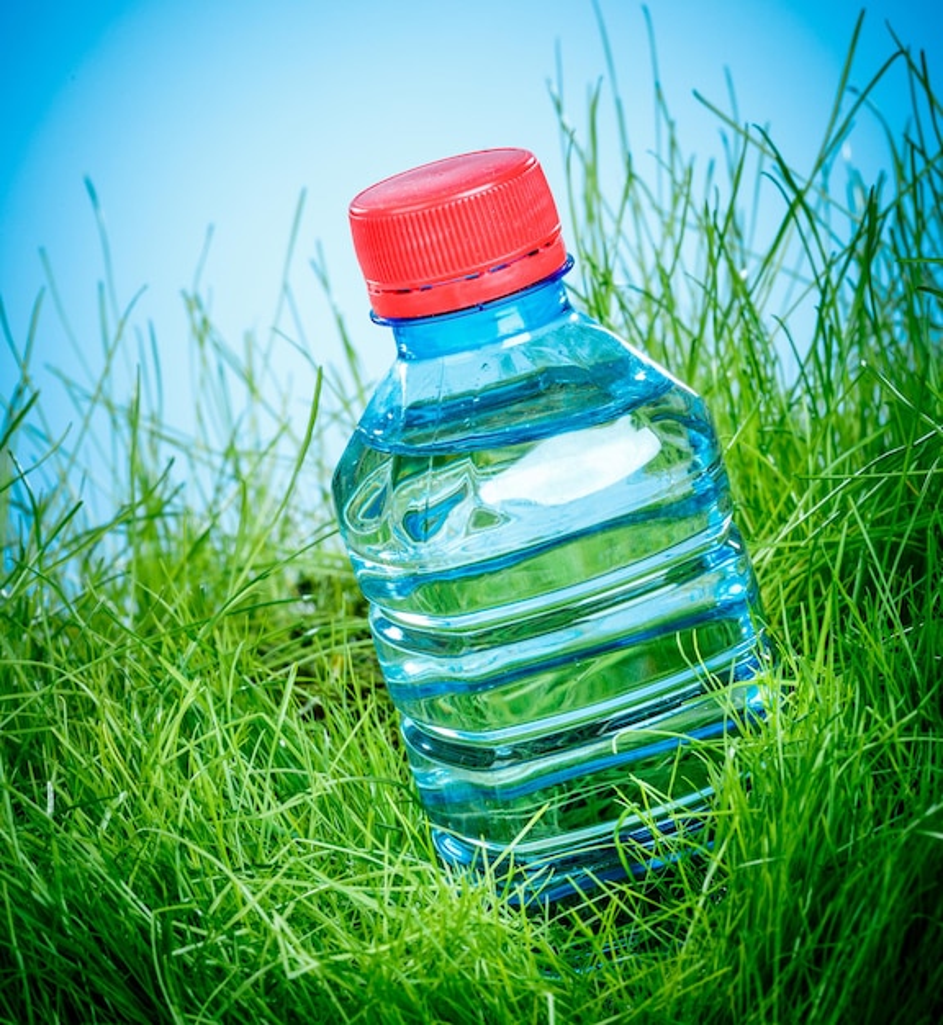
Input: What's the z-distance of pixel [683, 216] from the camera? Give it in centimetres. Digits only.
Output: 46.6
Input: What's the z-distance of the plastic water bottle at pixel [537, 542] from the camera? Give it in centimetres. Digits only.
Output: 36.7
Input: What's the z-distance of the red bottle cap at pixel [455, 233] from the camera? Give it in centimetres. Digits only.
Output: 33.8
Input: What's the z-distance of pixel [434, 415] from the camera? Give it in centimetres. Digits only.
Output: 36.9
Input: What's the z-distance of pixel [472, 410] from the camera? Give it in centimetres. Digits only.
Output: 36.6
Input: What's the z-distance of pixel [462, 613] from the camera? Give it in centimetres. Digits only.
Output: 37.4
